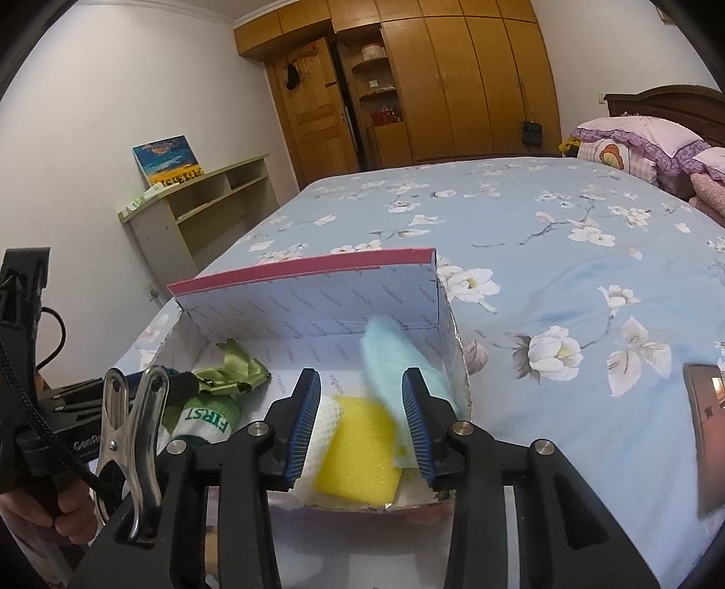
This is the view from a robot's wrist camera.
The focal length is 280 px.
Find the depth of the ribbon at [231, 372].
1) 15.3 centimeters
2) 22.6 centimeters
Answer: 2
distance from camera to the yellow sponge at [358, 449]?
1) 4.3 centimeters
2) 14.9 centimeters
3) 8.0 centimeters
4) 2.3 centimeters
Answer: 2
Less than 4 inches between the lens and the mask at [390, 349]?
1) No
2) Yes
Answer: 1
